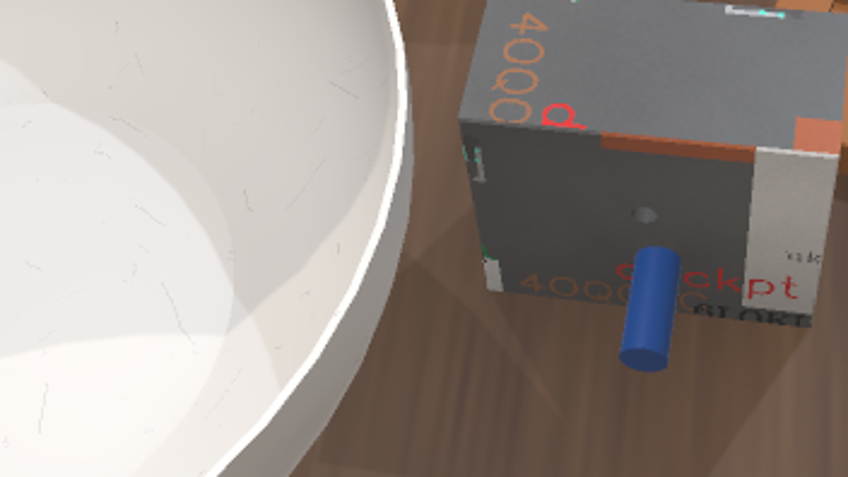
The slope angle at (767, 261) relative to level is 90 degrees.
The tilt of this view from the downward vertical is 34 degrees.
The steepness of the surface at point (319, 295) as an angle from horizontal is 37 degrees.
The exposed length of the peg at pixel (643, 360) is 2 centimeters.
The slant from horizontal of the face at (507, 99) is 0 degrees.
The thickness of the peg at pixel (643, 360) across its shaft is 1 centimeter.
